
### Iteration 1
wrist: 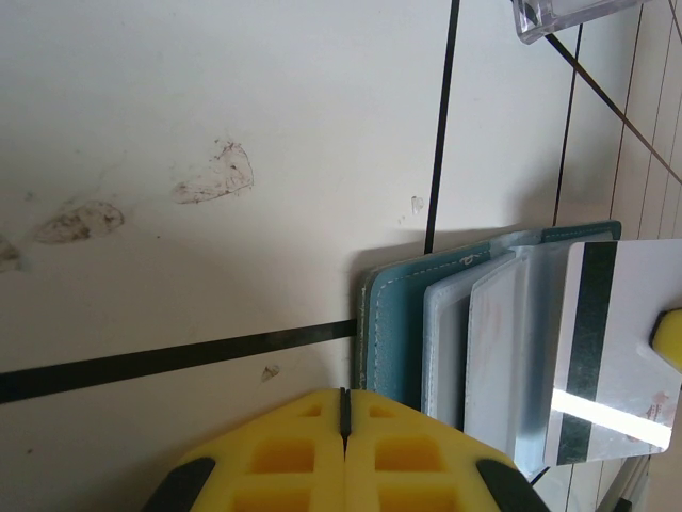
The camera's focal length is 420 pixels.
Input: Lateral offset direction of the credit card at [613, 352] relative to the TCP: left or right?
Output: Going by the photo, right.

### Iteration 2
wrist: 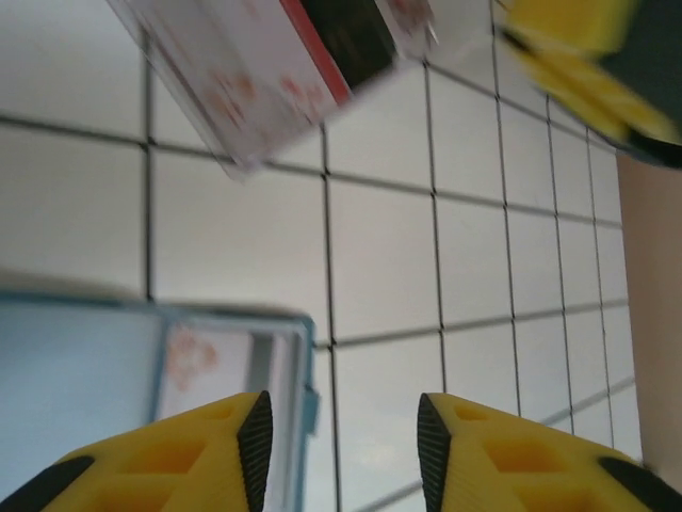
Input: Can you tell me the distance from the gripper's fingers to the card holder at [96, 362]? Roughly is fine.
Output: 13 centimeters, roughly.

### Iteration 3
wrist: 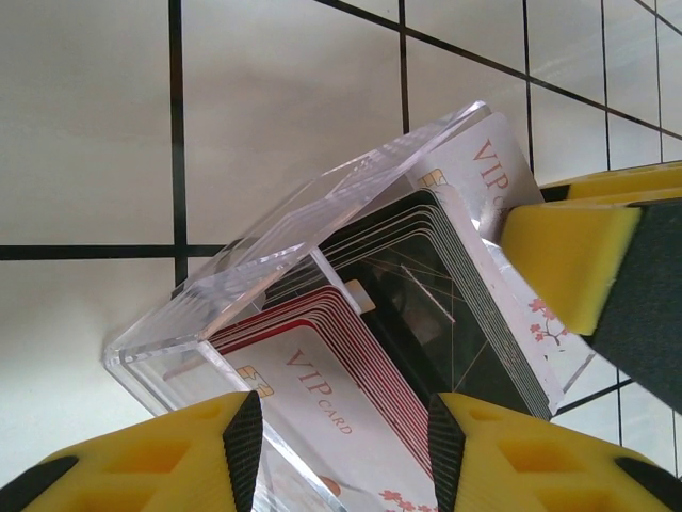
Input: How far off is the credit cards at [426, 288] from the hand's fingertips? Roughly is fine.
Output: Close to 4 centimeters.

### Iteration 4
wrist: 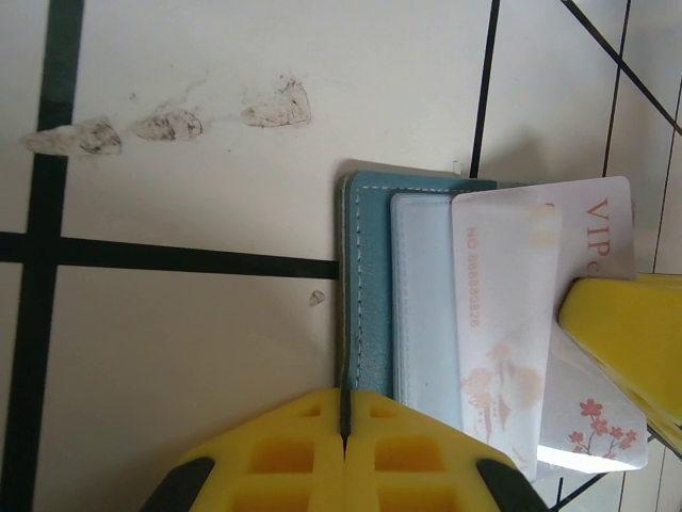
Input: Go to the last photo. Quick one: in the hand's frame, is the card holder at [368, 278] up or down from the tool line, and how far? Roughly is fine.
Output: Just 3 centimeters up.
